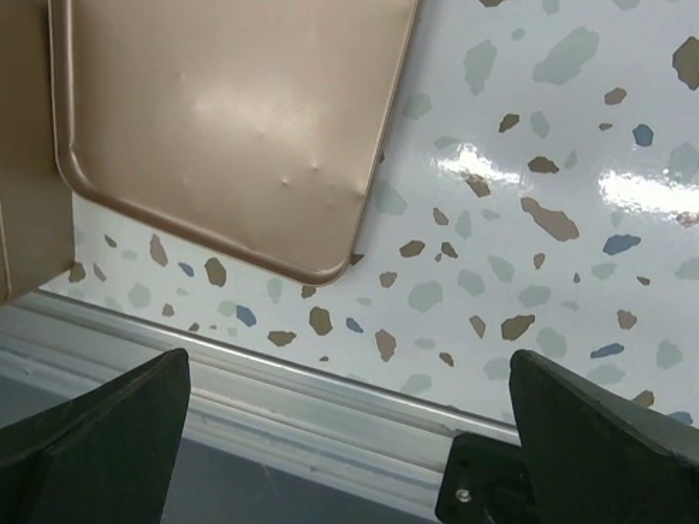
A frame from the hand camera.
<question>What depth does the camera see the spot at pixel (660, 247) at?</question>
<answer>Its depth is about 9.9 inches.</answer>
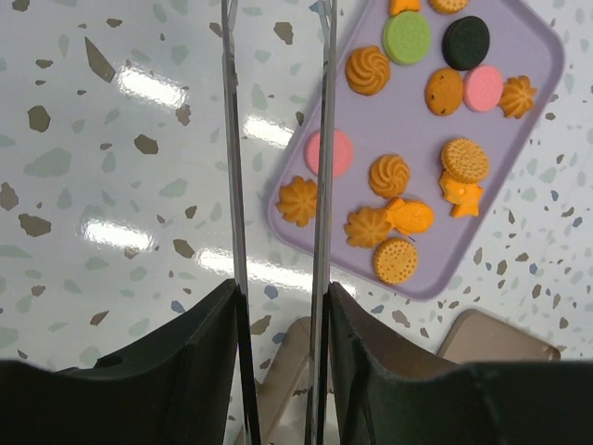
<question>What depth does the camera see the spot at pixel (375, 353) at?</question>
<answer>Its depth is about 3.0 inches.</answer>
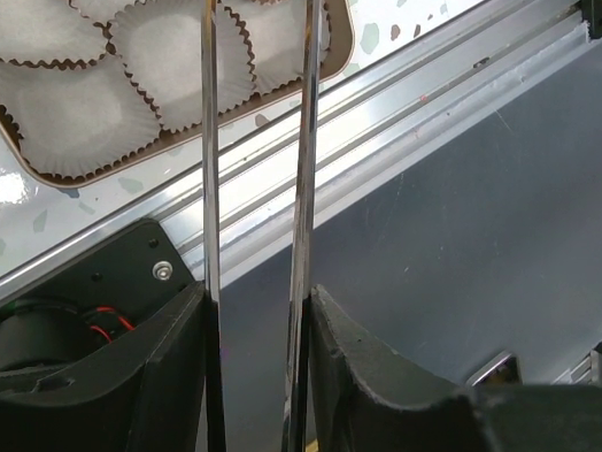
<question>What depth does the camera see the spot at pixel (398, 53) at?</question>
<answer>Its depth is about 13.1 inches.</answer>
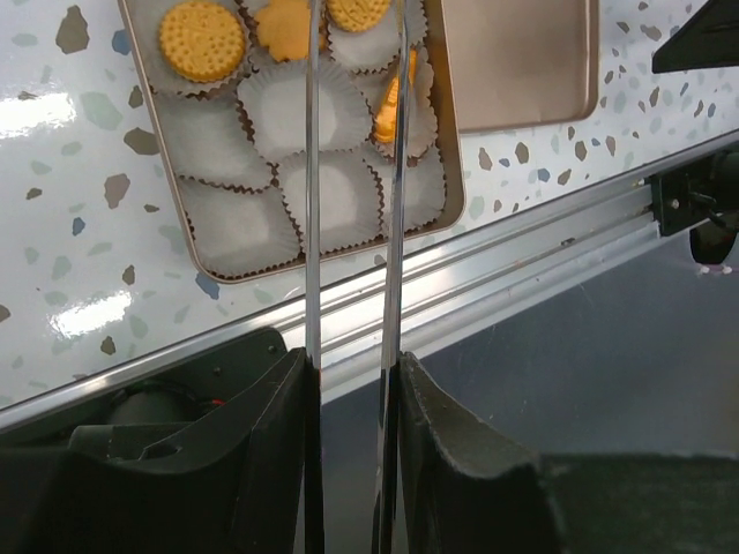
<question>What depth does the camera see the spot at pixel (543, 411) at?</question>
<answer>Its depth is about 18.1 inches.</answer>
